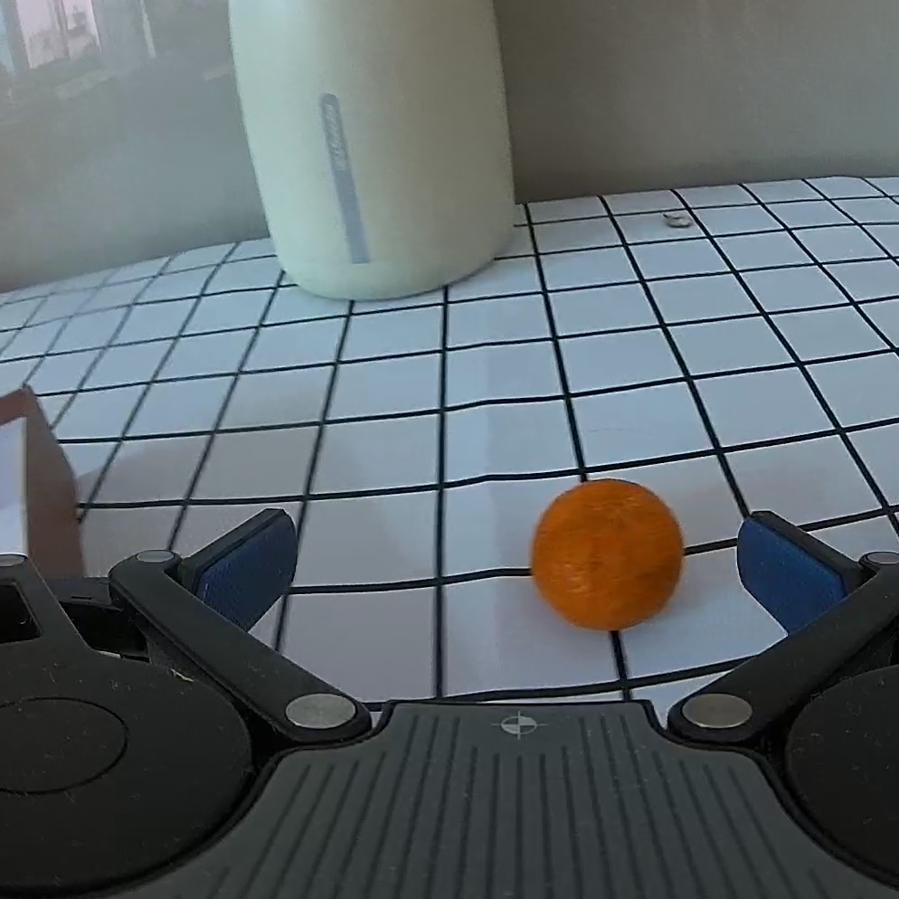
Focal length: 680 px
Do you know how wide the small orange fruit at (608, 551) is (mm)?
Answer:
37 mm
Which is further off, the cream thermos jug or the small orange fruit at (608, 551)?
Answer:
the cream thermos jug
